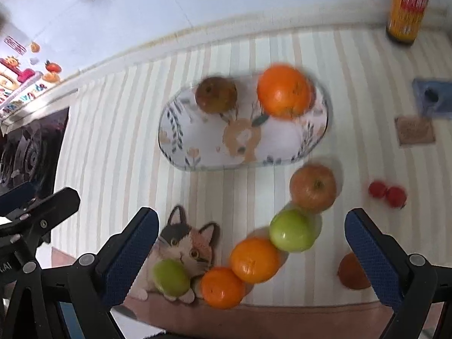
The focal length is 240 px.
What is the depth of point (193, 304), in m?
0.300
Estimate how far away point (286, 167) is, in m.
0.341
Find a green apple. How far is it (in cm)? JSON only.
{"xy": [171, 279], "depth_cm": 28.0}
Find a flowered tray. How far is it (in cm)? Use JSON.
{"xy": [196, 140], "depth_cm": 38.3}
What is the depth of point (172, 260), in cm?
30.8
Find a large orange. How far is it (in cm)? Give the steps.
Location: (285, 92)
Endpoints: (263, 72), (304, 113)
Size in the image = sqrt((304 - 263)^2 + (113 - 72)^2) = 58 px
Physical size ≈ 7.8 cm
Distance = focal length * physical size / size in the image = 240 * 7.8 / 58 = 32.3 cm
